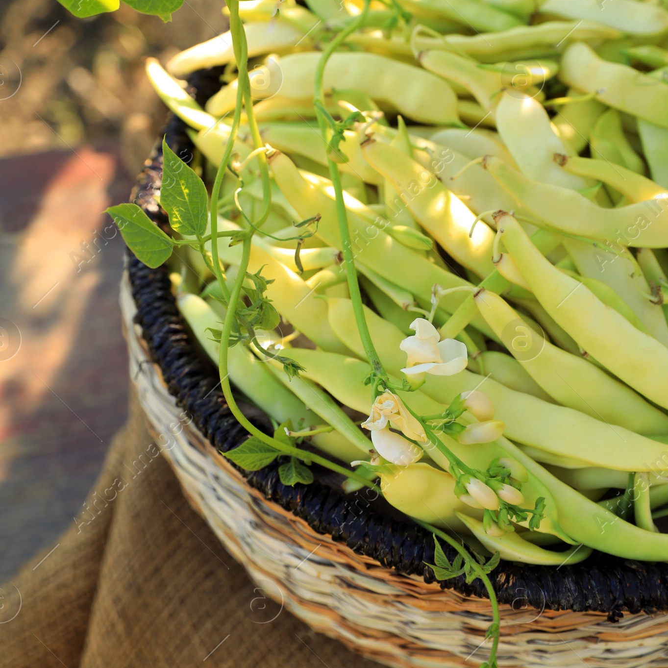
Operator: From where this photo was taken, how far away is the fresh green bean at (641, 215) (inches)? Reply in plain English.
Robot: The depth of the fresh green bean at (641, 215) is 15.9 in.
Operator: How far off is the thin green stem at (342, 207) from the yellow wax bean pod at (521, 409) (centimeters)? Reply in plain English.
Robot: Measured point to point, the yellow wax bean pod at (521, 409) and the thin green stem at (342, 207) are 9.0 cm apart.
